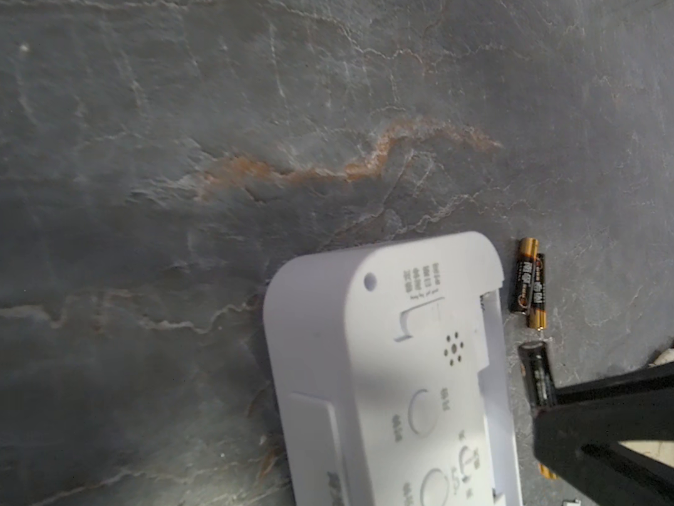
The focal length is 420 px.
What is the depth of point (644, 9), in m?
0.45
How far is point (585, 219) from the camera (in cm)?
32.6
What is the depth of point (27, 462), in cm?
9.5
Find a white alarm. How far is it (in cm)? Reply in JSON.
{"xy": [382, 321], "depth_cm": 10.8}
